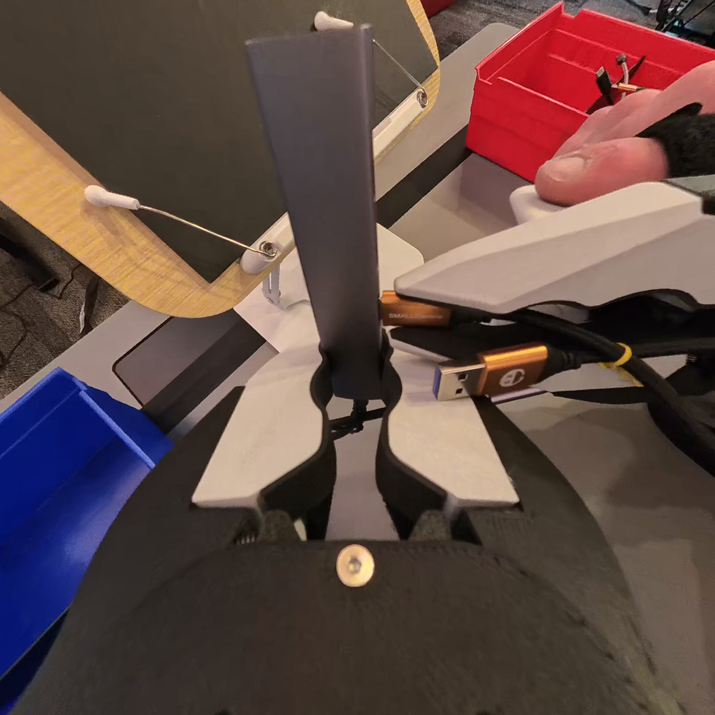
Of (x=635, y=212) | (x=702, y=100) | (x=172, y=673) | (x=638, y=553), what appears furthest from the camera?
(x=638, y=553)

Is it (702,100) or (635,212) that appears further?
(702,100)

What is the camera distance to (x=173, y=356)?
36.9 centimetres

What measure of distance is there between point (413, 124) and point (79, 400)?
394 millimetres

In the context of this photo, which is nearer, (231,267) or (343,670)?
(343,670)

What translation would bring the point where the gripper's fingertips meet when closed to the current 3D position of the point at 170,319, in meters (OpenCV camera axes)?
(-0.242, -0.039, 0.246)

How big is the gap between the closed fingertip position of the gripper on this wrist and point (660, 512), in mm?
361

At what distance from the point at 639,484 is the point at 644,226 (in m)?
0.354

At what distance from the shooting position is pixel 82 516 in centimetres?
30.5

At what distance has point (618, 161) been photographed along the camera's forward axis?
8.4 cm

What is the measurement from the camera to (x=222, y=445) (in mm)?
74

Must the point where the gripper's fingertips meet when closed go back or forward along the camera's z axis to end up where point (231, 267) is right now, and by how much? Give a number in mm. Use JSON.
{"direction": "forward", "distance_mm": 61}

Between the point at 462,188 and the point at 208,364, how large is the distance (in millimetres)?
436

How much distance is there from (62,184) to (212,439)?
0.178 metres

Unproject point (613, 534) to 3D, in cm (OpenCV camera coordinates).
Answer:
(24.1, 16.6, 28.2)

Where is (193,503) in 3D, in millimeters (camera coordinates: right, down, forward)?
(-34, 30, 62)

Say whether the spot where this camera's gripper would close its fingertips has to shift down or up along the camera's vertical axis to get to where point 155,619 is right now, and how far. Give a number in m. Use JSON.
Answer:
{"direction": "down", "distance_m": 0.049}

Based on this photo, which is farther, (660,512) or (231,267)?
(660,512)

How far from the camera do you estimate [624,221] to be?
6.5 centimetres

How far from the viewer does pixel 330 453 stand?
0.074 m

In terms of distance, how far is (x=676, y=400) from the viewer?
0.093m

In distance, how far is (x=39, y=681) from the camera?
41 mm

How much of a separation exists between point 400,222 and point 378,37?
8.20 inches

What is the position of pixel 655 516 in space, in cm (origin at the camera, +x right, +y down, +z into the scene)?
(28.4, 15.2, 28.6)

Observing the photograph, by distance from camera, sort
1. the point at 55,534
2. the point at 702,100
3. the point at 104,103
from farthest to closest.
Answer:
the point at 55,534 > the point at 104,103 > the point at 702,100

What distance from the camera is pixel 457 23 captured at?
1982 millimetres

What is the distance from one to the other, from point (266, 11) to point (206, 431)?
0.270 metres
